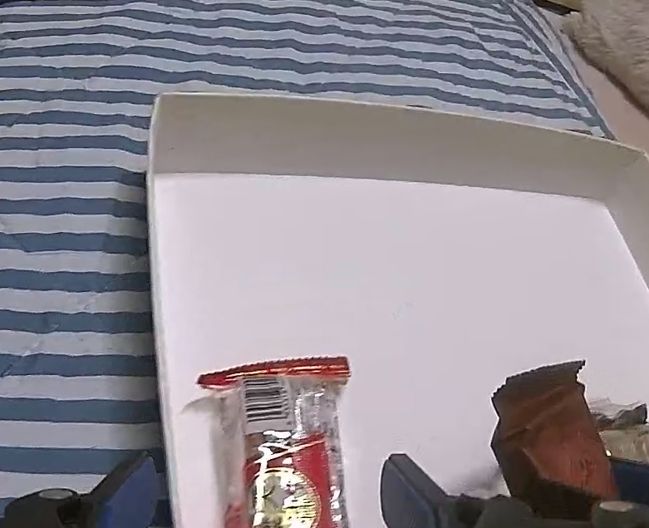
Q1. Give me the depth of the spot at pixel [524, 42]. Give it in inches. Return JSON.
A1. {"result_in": 20.1}

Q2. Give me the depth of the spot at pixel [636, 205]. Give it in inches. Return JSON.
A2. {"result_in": 15.5}

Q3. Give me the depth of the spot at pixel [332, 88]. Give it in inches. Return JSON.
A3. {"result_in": 15.6}

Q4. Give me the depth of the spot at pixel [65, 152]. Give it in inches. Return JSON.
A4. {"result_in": 11.8}

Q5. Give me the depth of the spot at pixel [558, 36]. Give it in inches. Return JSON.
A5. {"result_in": 21.9}

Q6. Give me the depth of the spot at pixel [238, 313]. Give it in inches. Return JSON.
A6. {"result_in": 10.9}

